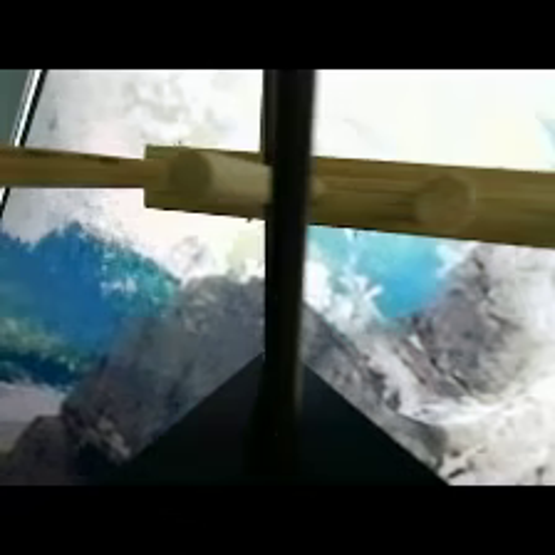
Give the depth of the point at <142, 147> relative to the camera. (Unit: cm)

About 21.0 centimetres from the camera.

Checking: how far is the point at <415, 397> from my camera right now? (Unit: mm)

Maybe 195 millimetres.

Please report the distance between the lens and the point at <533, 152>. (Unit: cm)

Depth: 16.9 centimetres.

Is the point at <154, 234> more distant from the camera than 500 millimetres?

no

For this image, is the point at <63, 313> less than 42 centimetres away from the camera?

yes

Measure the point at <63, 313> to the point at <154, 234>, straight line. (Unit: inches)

About 2.0 inches, straight-line.

